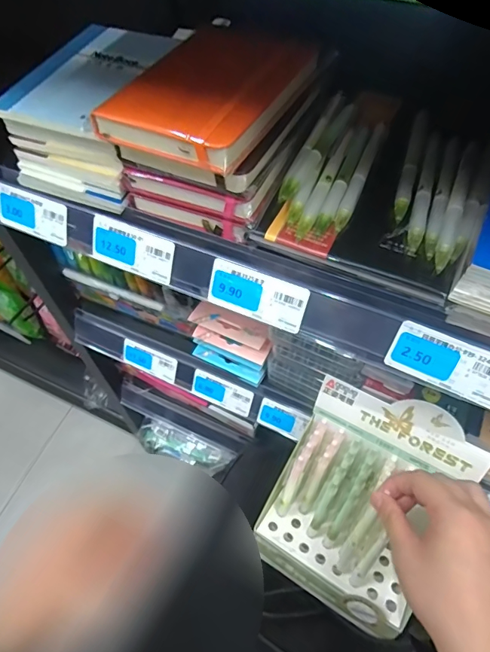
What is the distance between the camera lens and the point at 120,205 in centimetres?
35.9

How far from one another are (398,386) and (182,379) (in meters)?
0.271

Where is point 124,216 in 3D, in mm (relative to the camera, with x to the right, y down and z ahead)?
(-103, -93, 368)

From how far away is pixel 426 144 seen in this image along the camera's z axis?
0.350m

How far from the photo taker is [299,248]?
0.307m

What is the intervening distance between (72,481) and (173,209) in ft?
3.696

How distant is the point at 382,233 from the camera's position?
308 millimetres

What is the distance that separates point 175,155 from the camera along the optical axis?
0.916ft

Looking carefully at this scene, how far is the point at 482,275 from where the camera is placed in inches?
9.94

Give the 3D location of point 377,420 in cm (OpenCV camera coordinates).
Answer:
(12.7, 9.1, 41.5)

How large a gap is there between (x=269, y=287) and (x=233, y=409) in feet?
0.812

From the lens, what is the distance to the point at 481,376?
11.71 inches

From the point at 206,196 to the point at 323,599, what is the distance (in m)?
0.404

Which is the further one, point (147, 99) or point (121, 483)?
point (121, 483)

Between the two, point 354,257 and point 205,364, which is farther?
point 205,364

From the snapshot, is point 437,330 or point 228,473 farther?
point 228,473

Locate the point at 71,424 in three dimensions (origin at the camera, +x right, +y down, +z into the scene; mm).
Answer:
(-490, 279, 1227)

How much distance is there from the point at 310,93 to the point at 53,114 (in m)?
0.198

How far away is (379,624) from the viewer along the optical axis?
0.410 meters

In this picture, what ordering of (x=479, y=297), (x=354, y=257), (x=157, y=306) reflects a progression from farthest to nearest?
(x=157, y=306), (x=354, y=257), (x=479, y=297)

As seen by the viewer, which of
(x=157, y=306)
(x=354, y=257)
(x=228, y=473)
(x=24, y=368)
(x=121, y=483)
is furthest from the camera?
(x=121, y=483)

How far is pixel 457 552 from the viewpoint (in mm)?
278

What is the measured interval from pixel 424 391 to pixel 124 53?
0.406 m
